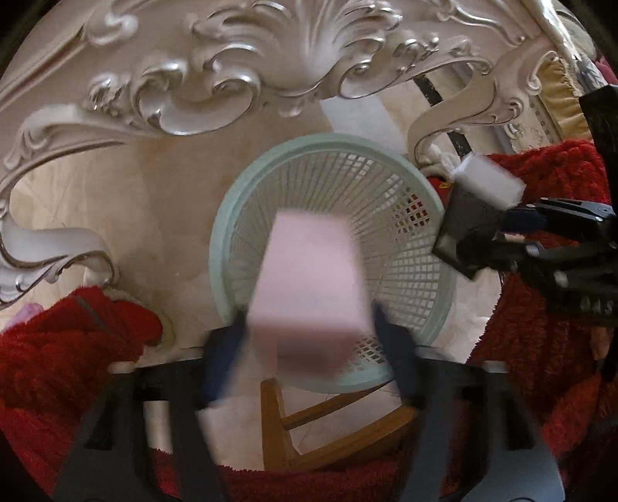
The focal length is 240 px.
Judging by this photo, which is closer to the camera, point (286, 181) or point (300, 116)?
point (286, 181)

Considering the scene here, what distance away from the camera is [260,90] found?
12.2 centimetres

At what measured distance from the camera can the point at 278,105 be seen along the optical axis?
0.484 ft

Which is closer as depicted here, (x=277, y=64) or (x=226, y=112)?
(x=277, y=64)

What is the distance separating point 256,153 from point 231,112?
316mm

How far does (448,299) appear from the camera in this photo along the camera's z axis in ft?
0.720

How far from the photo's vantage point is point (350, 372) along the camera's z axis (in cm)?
20.1

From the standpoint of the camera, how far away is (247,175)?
193 mm

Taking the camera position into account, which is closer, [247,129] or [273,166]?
[273,166]

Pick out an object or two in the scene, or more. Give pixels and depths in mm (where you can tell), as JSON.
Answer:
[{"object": "basket", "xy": [231, 231], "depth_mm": 196}, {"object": "pink box", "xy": [309, 285]}]

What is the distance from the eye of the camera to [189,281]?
38.2 centimetres

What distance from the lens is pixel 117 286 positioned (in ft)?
1.138

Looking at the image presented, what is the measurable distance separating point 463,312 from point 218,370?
63.4cm

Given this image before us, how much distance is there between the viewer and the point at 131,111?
91mm

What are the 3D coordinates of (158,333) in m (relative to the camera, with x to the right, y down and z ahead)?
(-0.259, 0.143, 0.334)

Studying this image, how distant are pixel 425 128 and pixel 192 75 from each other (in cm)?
42.6

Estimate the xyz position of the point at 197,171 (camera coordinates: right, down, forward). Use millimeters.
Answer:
(-213, -152, 403)

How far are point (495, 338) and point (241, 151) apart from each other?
48.8 cm
